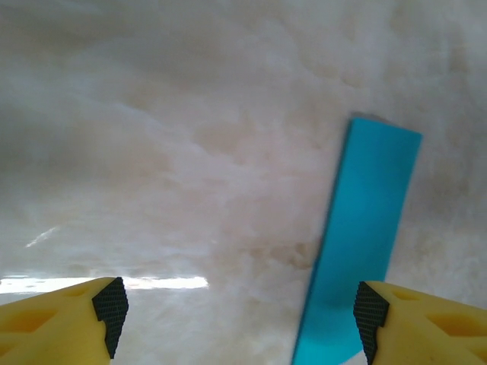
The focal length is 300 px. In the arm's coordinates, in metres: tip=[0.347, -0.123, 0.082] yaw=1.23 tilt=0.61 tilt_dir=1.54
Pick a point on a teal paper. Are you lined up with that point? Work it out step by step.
Teal paper: at (381, 151)
Spot straight below the gripper: (165, 223)
Error right in the picture: about 0.162 m
Error up in the picture: about 0.022 m
Picture right, in the arm's axes = (cos(yaw), sin(yaw)) = (cos(1.23), sin(1.23)) = (0.334, 0.942)
Picture up, in the arm's axes = (-sin(yaw), cos(yaw)) = (-0.942, 0.334)
Move = error right * picture right + error up * picture up = 0.162 * (0.334, 0.942) + 0.022 * (-0.942, 0.334) = (0.033, 0.160) m
Goal = tip + move = (0.347, -0.123) + (0.033, 0.160) = (0.380, 0.037) m
Length of the move = sqrt(0.033^2 + 0.160^2) = 0.163 m
Lined up (within 0.02 m)? 0.163 >= 0.02, so no
